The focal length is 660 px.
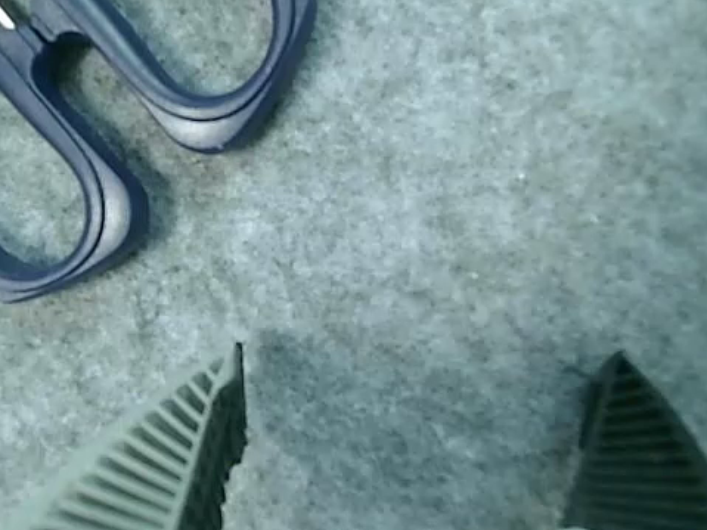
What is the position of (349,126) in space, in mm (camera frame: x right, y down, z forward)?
(-1, -23, 112)

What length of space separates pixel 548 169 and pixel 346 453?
61mm

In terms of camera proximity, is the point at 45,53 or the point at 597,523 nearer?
the point at 597,523

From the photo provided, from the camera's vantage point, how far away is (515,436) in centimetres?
11.9

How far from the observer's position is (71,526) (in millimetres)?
80

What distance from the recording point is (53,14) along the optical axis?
0.349 ft

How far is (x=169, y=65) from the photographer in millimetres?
113

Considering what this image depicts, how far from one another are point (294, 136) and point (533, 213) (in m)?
0.04

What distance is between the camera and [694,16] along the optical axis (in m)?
0.11

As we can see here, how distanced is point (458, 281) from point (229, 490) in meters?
0.06

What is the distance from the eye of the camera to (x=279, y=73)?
10.4 cm

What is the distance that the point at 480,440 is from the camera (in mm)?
120

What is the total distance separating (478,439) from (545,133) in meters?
0.05

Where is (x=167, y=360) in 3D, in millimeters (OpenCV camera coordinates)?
(-34, 18, 122)

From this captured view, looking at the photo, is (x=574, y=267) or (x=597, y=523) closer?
(x=597, y=523)

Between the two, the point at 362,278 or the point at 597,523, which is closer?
the point at 597,523

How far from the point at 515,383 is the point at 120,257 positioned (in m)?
0.07

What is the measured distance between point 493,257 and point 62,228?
77mm

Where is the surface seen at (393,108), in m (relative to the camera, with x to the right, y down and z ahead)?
(0.007, -0.026, 0.111)

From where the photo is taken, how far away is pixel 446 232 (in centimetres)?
11.4

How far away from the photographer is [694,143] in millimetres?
109
